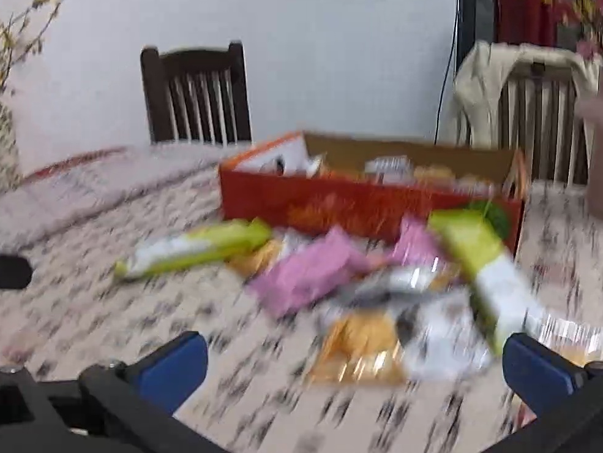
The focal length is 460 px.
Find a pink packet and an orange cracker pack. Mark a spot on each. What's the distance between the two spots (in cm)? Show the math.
Pink packet: at (310, 271), depth ≈ 33.9 cm
Orange cracker pack: at (362, 348), depth ≈ 27.1 cm
Offset in the image plane ≈ 5.6 cm
Depth offset = 33.9 - 27.1 = 6.8 cm
Distance = √(offset in the image plane² + depth offset²) = √(5.6² + 6.8²) = 8.8 cm
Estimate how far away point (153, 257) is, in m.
0.376
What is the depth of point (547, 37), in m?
1.270
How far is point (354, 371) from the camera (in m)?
0.263
